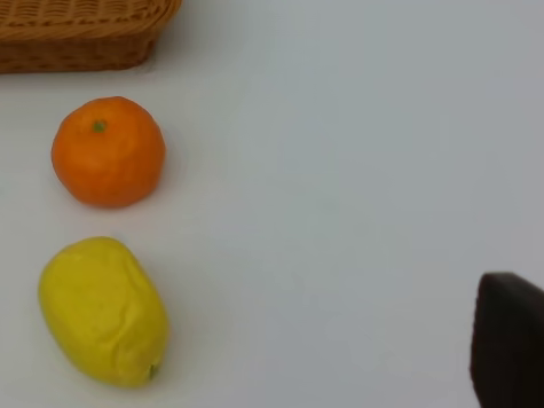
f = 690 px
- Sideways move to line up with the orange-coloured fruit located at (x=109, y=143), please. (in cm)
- 5.2cm left
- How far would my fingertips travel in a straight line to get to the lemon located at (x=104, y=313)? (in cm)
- Around 23.7cm
